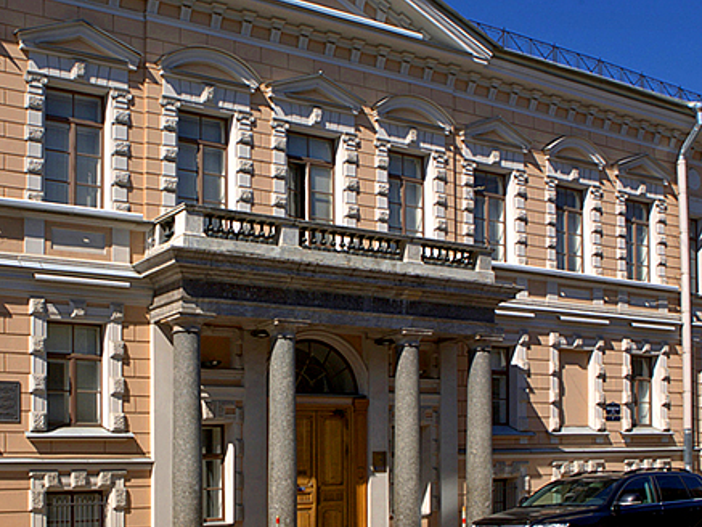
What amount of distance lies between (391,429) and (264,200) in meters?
5.34

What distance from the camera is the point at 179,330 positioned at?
19.6 metres

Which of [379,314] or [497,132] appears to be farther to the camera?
[497,132]

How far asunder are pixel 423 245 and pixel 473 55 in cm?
559

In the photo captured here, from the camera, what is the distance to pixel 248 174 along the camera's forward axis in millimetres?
22332

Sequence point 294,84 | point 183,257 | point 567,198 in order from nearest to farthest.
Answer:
point 183,257 < point 294,84 < point 567,198

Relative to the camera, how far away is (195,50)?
21.6 m

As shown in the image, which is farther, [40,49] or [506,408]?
[506,408]

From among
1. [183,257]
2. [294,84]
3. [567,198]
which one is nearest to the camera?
[183,257]

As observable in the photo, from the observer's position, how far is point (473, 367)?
78.5ft

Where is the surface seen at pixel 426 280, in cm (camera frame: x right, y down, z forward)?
(144, 32, 2231)

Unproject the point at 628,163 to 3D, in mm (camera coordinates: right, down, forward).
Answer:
(7087, -2572, 30166)

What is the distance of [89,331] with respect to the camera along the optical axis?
20.1m

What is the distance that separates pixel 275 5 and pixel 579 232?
1069 cm

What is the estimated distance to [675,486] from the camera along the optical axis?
66.2ft

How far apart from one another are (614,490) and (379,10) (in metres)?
11.5

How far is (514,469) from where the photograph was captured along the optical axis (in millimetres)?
26280

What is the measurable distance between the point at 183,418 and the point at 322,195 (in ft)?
20.9

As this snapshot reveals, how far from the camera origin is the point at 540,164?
28114 mm

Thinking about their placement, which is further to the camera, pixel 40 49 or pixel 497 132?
pixel 497 132

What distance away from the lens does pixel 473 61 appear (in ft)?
85.7

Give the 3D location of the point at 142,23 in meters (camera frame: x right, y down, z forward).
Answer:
(-3.85, -4.43, 21.02)

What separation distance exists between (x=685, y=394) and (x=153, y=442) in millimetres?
15539
